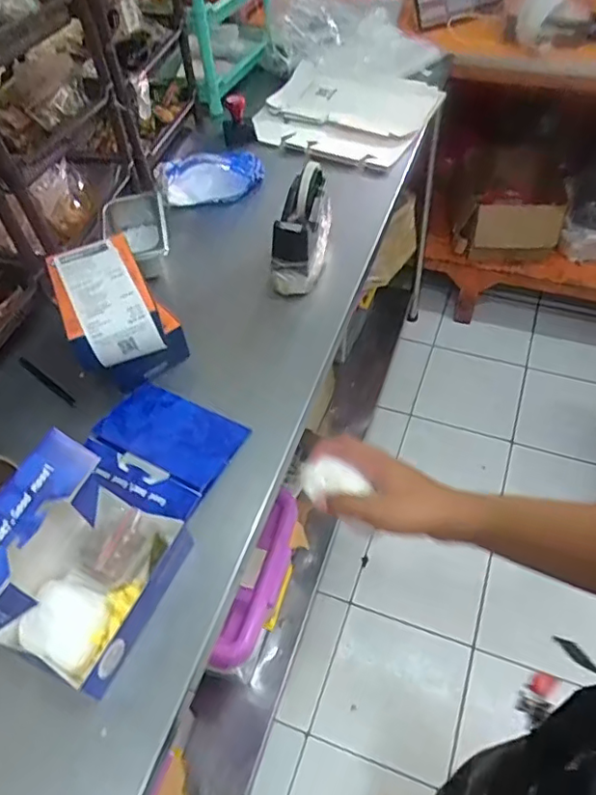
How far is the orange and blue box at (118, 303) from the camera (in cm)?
77.9
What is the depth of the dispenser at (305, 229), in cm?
87.9
